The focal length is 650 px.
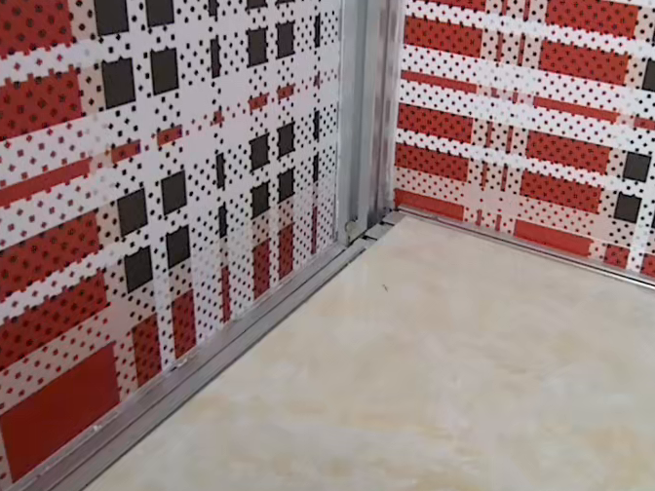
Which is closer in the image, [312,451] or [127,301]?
[312,451]

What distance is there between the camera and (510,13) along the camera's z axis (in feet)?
1.60

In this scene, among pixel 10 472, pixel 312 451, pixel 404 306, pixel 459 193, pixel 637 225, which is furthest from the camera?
pixel 459 193

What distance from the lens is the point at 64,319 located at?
14.61 inches

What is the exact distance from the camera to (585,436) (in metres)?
0.34

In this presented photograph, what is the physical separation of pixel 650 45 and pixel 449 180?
0.658 ft

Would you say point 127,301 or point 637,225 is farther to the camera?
point 637,225

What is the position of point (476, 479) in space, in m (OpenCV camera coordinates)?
(0.075, 0.107, 0.315)

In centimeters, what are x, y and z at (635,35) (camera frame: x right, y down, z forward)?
(22.9, -14.6, 44.6)

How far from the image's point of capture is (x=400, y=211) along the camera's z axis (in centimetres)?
59.7

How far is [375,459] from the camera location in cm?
33.1

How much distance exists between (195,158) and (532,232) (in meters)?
0.29

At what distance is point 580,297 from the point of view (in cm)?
45.6

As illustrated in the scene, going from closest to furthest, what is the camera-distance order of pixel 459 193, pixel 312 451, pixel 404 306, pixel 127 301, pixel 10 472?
1. pixel 312 451
2. pixel 10 472
3. pixel 127 301
4. pixel 404 306
5. pixel 459 193

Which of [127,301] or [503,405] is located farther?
[127,301]

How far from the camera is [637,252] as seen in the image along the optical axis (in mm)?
510

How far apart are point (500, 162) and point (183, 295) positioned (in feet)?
0.90

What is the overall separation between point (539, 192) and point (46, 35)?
0.38 m

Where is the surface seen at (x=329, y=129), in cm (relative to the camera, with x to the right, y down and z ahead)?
(0.8, -8.8, 53.4)

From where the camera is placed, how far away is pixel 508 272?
48.6cm

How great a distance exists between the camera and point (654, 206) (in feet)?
1.60

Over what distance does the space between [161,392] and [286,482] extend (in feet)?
0.43

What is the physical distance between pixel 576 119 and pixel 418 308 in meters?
0.20
